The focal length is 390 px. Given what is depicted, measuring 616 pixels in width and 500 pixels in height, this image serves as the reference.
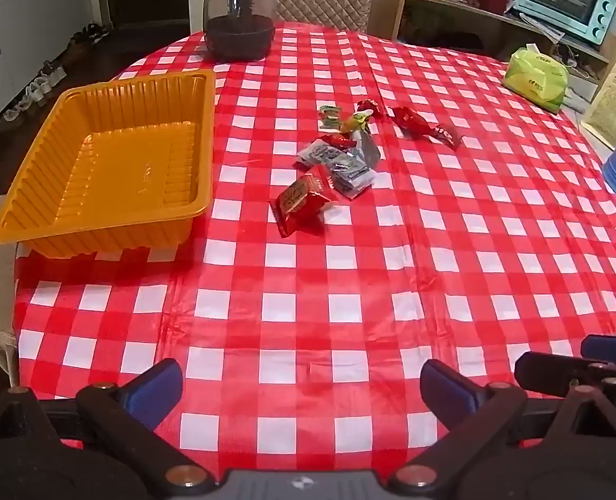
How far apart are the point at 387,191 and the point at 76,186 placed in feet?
1.201

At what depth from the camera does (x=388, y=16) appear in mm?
1098

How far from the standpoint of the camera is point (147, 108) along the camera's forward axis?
47.1 centimetres

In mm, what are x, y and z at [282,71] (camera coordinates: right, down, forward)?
(-42, -301, 612)

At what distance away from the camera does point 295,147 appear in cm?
47.5

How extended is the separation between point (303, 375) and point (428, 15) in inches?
63.53

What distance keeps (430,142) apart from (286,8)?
977 millimetres

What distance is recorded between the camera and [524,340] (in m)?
0.328

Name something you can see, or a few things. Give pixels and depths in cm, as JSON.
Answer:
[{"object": "orange tray", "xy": [49, 167], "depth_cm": 37.3}, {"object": "dark-filled jar", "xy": [240, 14], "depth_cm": 55.5}, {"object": "snacks", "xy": [332, 153], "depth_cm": 43.8}, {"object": "green tissue pack", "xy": [537, 79], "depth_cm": 64.2}, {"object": "red packet", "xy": [299, 201], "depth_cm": 37.0}, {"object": "worktop", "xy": [365, 304], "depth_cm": 33.9}]

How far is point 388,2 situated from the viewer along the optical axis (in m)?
1.076

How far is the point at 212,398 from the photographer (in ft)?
0.901

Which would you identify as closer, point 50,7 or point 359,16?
point 359,16

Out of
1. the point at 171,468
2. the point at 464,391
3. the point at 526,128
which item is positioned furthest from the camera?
the point at 526,128

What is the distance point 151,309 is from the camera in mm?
316

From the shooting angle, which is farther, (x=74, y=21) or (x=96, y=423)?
(x=74, y=21)

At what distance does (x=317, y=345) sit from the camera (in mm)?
311

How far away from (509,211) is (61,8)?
3.091 metres

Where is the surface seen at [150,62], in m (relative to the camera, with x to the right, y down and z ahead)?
(-0.287, -0.348, 0.622)
